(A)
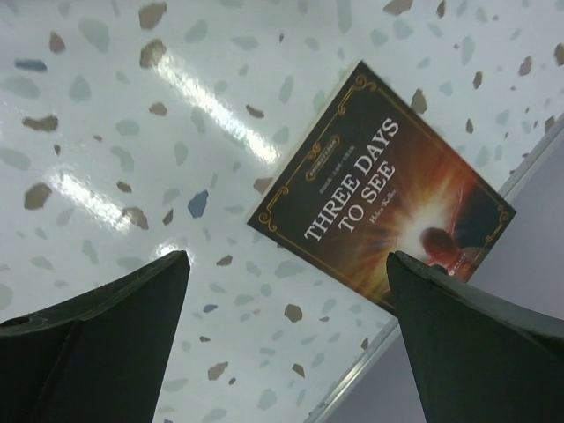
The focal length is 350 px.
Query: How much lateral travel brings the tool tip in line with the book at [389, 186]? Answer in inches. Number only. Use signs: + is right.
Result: 3.2
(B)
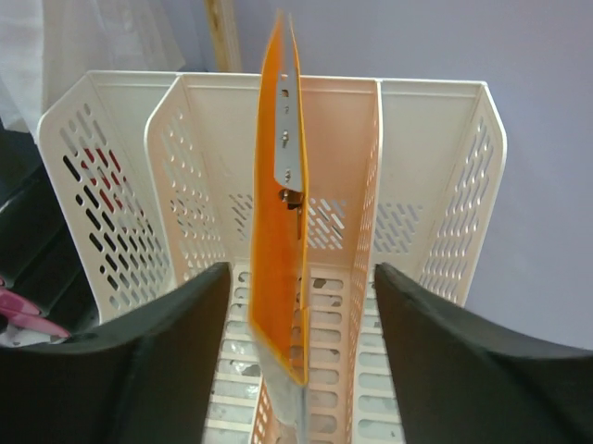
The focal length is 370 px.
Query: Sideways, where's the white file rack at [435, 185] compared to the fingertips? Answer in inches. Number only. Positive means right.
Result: 5.0
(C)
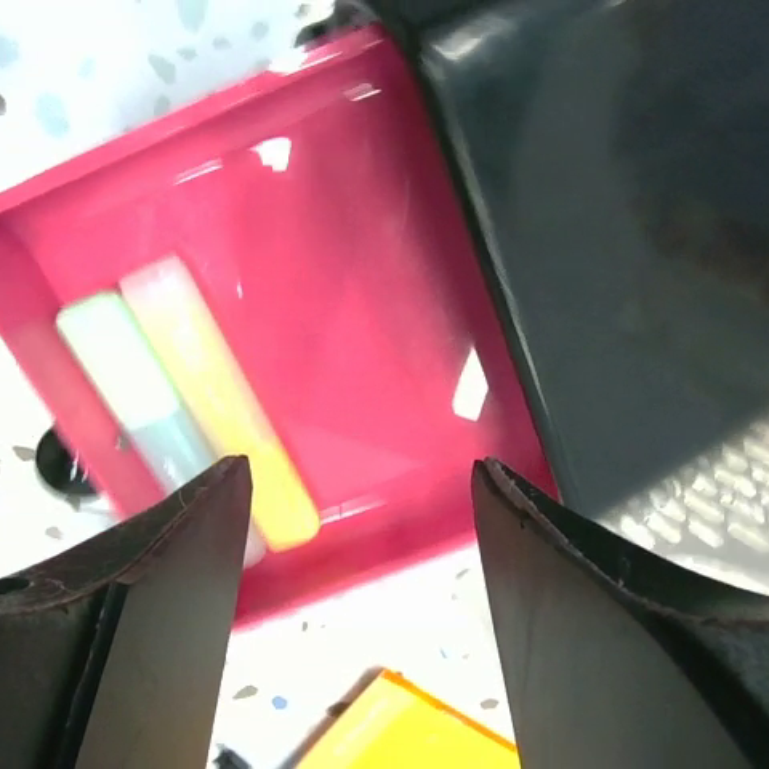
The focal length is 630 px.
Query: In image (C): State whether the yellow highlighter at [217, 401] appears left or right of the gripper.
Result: left
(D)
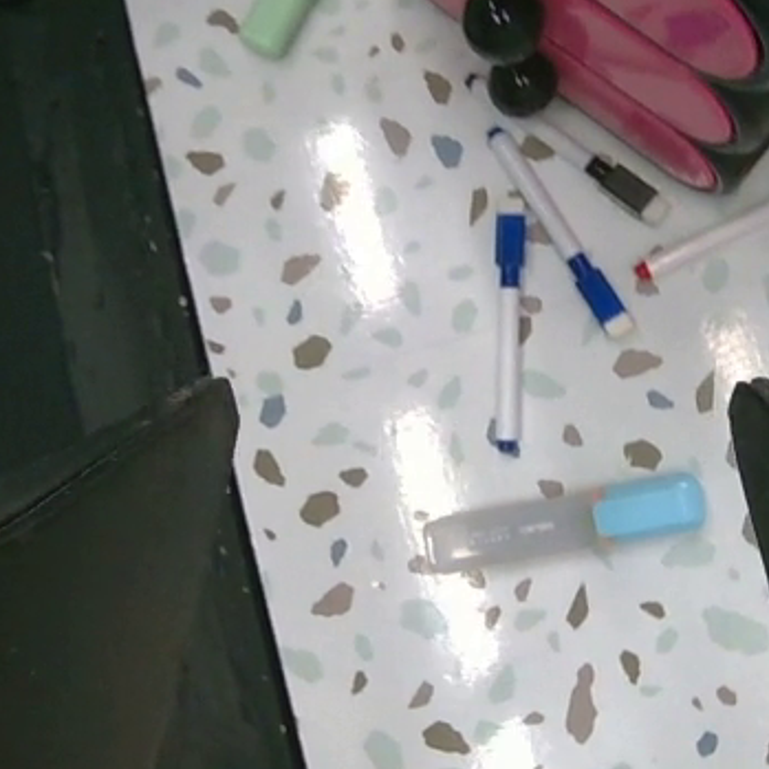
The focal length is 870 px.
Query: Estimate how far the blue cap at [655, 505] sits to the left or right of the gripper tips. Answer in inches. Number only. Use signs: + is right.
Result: 2.7
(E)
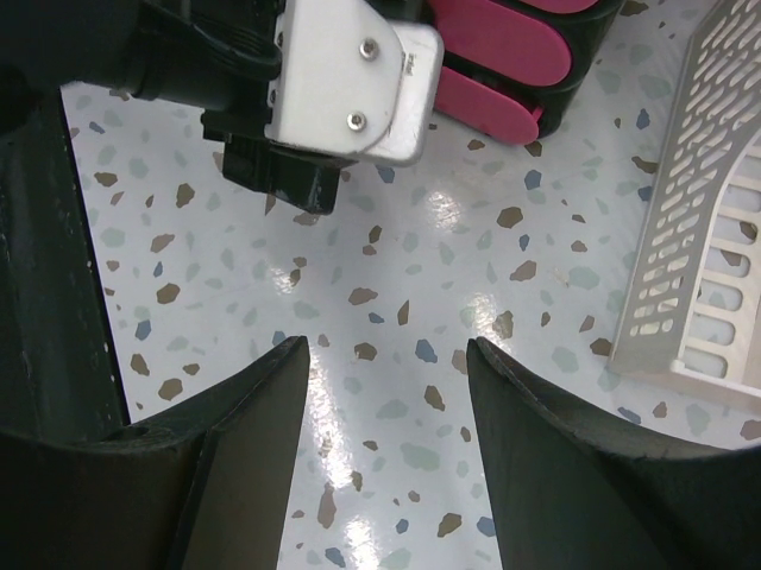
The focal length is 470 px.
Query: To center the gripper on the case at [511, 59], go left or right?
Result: right
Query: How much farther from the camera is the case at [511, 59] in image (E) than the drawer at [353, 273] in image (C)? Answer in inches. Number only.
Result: 1.4
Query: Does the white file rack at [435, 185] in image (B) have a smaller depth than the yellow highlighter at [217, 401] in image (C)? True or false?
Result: False.
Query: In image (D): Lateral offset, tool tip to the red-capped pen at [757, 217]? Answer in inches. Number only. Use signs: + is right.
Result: 4.7
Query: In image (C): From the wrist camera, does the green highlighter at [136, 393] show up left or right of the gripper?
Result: left
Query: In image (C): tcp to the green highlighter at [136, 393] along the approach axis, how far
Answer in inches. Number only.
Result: 2.2
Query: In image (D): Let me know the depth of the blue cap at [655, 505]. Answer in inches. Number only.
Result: 13.9
